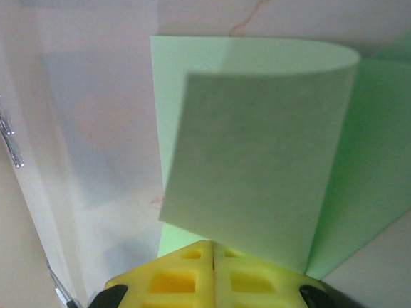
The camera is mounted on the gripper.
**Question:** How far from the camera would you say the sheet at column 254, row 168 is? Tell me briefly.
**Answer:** From the lens, the sheet at column 254, row 168 is about 6.5 cm away.

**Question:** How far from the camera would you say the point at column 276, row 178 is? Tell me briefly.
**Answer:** From the lens, the point at column 276, row 178 is about 6.3 cm away.

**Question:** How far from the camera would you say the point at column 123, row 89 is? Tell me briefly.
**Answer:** From the lens, the point at column 123, row 89 is about 11.3 cm away.

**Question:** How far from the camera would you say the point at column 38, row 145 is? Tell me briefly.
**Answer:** From the lens, the point at column 38, row 145 is about 29.7 cm away.

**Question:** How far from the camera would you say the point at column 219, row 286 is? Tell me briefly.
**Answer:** From the lens, the point at column 219, row 286 is about 6.3 cm away.

